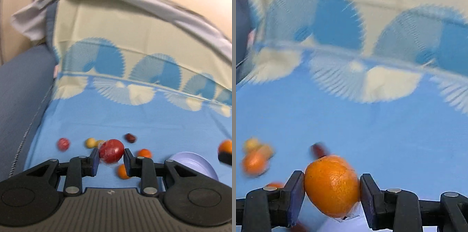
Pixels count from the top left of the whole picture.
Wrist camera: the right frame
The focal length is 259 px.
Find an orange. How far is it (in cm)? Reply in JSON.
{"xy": [331, 190], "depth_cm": 13.5}
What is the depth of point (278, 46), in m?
0.65
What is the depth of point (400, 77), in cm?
57.9
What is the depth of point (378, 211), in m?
0.10
